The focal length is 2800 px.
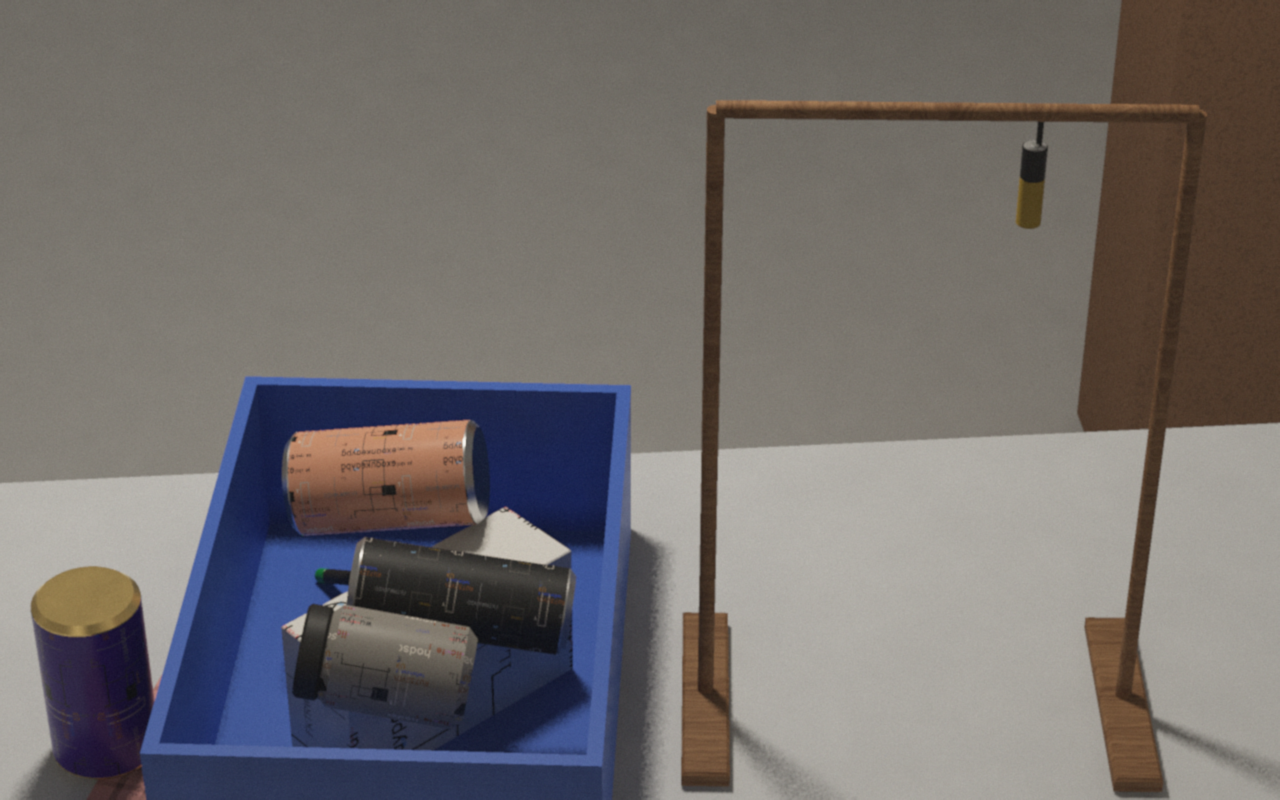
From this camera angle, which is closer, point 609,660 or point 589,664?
point 609,660

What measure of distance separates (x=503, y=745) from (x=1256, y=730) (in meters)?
0.476

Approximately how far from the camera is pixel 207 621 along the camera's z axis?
1720 millimetres

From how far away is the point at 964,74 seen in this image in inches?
159.64

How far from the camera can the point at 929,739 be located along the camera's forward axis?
5.790 ft

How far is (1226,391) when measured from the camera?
3.060m

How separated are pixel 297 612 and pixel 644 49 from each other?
2360 millimetres

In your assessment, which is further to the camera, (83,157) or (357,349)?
(83,157)

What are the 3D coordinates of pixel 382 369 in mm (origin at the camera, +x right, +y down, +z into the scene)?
(-315, -37, 3421)

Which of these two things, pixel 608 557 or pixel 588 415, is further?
pixel 588 415

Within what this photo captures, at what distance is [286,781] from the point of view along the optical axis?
5.188ft

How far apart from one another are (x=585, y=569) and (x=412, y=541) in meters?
0.124

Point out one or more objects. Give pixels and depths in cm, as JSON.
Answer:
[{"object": "battery", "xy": [1031, 184], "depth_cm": 156.4}]

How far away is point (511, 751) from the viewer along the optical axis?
5.743ft

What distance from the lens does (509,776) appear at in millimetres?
1572

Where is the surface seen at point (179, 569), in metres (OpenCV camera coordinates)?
(-0.314, 0.115, 1.908)

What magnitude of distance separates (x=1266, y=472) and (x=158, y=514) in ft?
2.580

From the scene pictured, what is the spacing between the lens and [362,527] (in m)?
1.772
